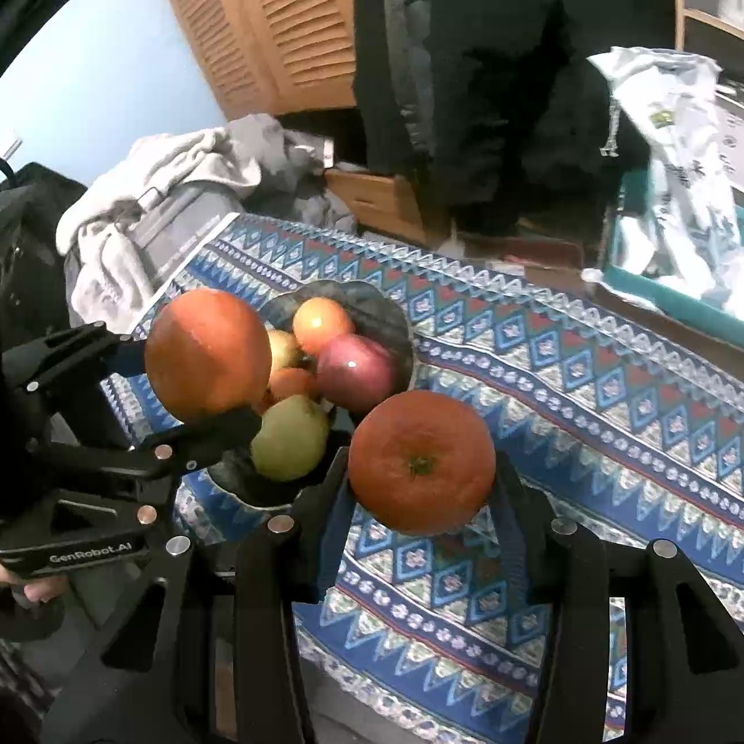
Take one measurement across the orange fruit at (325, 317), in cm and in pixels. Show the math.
Real span ≈ 5.6 cm
Edges: (295, 336), (343, 307)
Span in pixels = √((343 - 295)² + (336 - 307)²) = 56 px
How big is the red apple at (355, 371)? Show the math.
Real span ≈ 6.5 cm
Edges: (355, 334), (355, 412)
Span in pixels = 412 - 334 = 78 px
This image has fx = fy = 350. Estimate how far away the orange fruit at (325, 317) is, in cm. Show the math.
Depth = focal length · real span / span in pixels = 350 · 5.6 / 56 = 35.0 cm
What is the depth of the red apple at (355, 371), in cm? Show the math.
Depth = focal length · real span / span in pixels = 350 · 6.5 / 78 = 29.2 cm
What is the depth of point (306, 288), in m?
0.365
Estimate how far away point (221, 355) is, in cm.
12.1
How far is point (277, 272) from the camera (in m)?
0.452
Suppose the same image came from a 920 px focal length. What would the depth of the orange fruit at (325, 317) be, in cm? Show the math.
Depth = focal length · real span / span in pixels = 920 · 5.6 / 56 = 92.0 cm
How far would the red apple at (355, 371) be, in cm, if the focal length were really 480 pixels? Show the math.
Depth = focal length · real span / span in pixels = 480 · 6.5 / 78 = 40.0 cm
